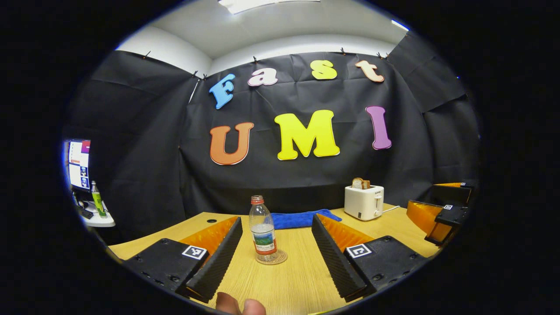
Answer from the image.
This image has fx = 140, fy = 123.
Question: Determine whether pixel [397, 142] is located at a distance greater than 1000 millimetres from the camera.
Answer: no

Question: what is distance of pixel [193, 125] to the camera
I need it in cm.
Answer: roughly 79.9 centimetres

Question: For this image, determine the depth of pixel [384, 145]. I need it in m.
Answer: roughly 0.659 metres

